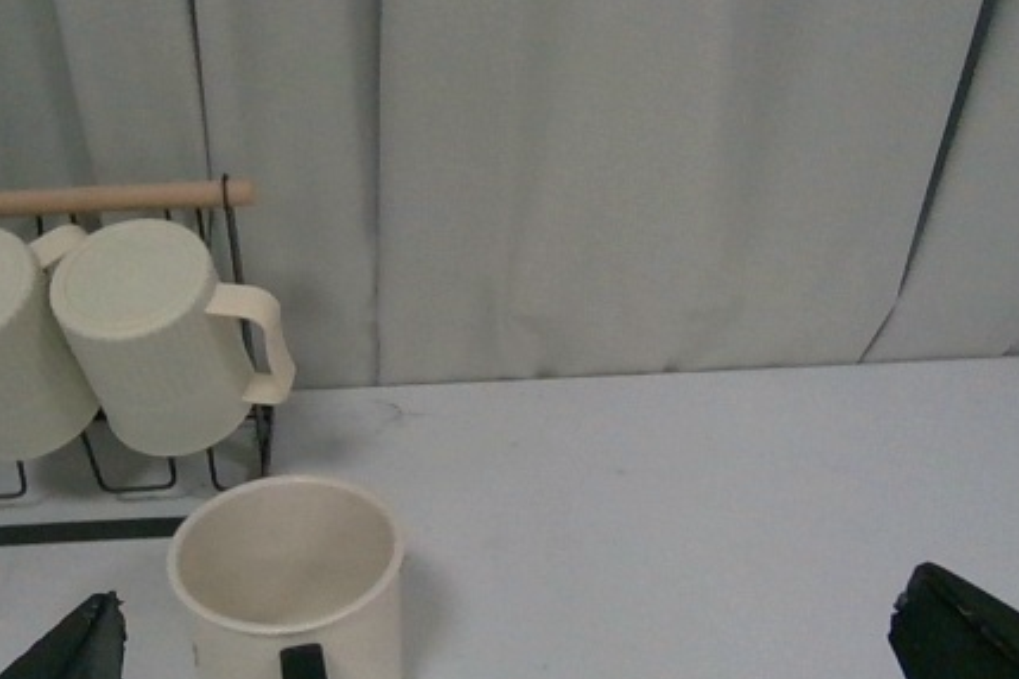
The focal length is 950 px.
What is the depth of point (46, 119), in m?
0.516
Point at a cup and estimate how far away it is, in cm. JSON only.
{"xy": [286, 563], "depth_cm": 43.9}
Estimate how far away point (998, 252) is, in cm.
60.0
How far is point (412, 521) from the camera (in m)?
0.525
